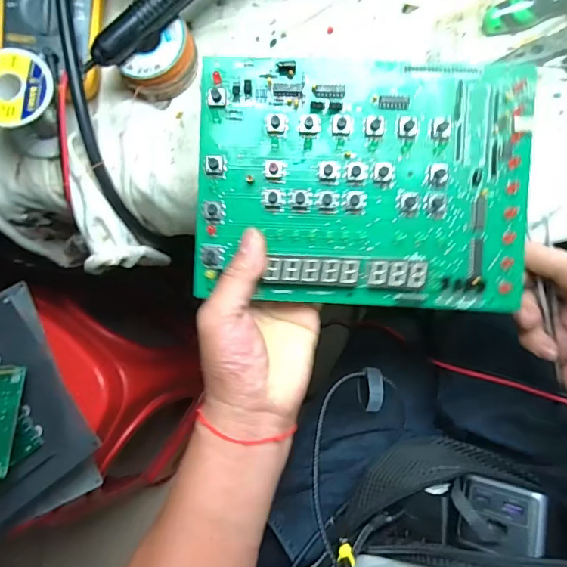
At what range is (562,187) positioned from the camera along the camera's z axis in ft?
1.13

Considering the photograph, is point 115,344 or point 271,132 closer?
point 271,132

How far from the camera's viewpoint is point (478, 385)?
1.343ft

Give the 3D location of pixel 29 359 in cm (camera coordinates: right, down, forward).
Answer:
(-31.1, 9.3, 53.1)

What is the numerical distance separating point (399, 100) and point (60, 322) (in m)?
0.55

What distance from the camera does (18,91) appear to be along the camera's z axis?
346 mm

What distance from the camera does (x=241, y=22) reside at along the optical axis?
0.40 m

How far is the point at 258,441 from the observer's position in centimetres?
28.2

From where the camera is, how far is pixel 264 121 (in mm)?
289

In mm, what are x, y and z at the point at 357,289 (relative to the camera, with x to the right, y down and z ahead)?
(49, 4, 293)

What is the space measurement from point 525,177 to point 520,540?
0.23m

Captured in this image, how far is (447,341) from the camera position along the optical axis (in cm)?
44.9

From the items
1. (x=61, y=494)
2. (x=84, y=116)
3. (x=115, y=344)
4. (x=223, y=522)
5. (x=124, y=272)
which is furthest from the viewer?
(x=124, y=272)

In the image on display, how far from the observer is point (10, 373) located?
0.51 meters

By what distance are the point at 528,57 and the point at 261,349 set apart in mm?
309

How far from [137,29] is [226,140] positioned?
5.95 inches

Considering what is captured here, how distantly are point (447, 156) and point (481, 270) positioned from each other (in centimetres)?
7.8

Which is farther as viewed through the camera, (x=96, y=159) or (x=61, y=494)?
(x=61, y=494)

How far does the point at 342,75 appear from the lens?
28.5 centimetres

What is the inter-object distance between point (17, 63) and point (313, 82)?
0.812 ft

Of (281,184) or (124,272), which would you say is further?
(124,272)

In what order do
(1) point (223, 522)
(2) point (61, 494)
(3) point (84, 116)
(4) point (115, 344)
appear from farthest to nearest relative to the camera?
(4) point (115, 344) → (2) point (61, 494) → (3) point (84, 116) → (1) point (223, 522)

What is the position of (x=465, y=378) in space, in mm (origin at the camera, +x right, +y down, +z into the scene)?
(175, 91, 420)
